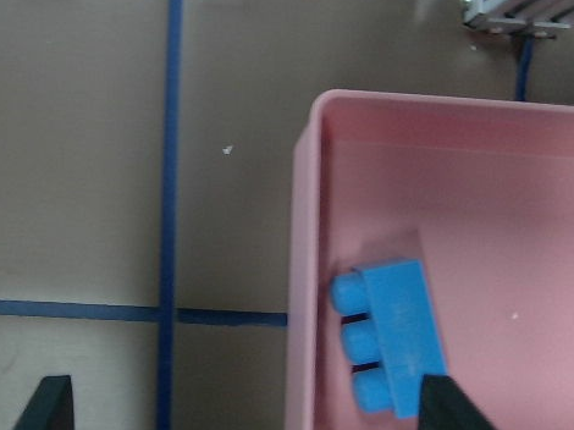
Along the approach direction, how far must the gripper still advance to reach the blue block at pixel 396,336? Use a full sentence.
In the gripper's forward direction, the gap from the tips to the blue block at pixel 396,336 measures 19.1cm.
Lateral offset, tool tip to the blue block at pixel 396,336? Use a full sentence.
The lateral move that lines the hand up with the blue block at pixel 396,336 is 10.6cm right.
